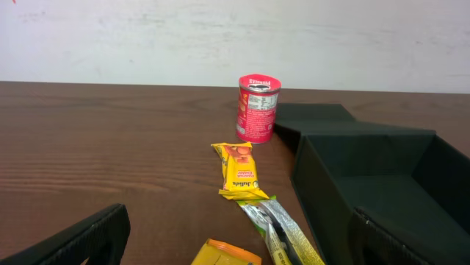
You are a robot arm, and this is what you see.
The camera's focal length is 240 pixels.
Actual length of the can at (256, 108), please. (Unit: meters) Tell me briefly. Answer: Along its longest axis, the can at (256, 108) measures 0.12 meters.
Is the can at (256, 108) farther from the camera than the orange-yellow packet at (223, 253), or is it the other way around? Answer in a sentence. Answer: Of the two, the can at (256, 108) and the orange-yellow packet at (223, 253), the farther is the can.
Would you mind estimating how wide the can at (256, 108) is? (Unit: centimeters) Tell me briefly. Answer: Measured across, the can at (256, 108) comes to 6 centimeters.
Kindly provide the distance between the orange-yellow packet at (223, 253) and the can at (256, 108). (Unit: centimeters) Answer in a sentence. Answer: The straight-line distance between the orange-yellow packet at (223, 253) and the can at (256, 108) is 23 centimeters.
